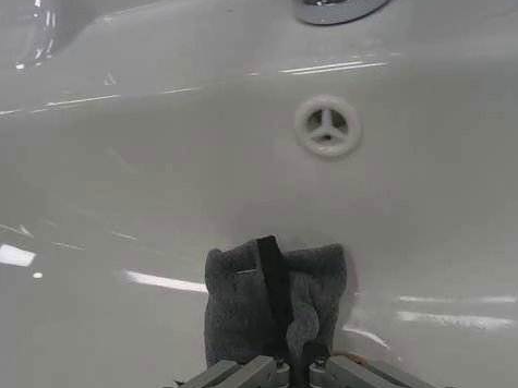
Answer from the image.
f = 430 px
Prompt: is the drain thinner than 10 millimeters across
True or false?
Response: false

